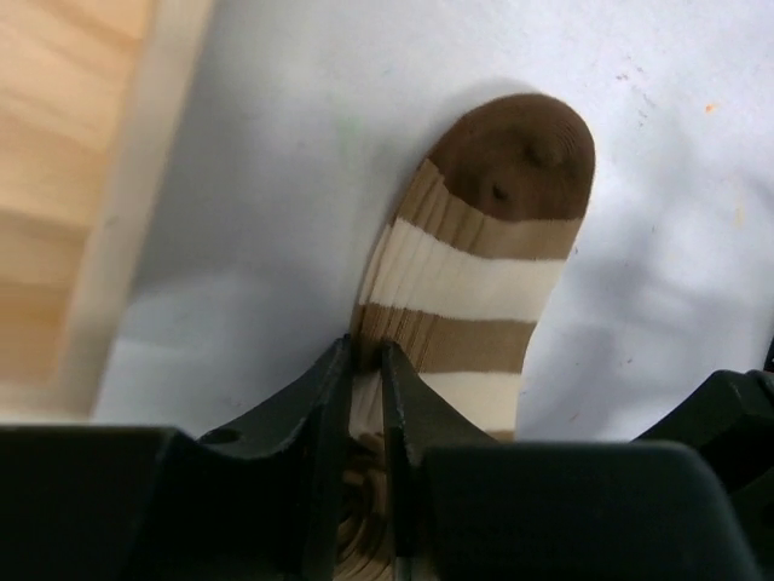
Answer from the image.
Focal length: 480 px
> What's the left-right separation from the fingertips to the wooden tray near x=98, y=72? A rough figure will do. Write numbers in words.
fifty-five millimetres to the left
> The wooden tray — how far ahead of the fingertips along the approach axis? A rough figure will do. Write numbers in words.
sixteen millimetres
